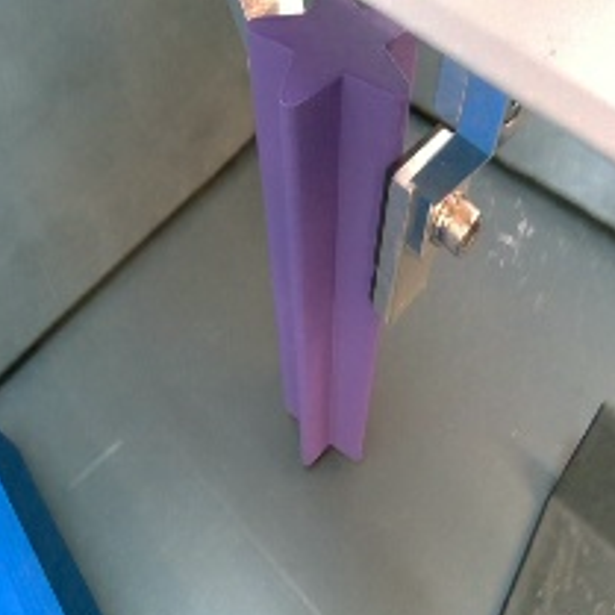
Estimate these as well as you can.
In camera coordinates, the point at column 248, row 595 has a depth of 20.2 cm.
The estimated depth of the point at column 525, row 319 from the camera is 26.9 cm.
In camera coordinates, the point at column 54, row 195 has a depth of 26.2 cm.
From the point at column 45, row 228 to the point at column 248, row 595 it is 18.6 cm.
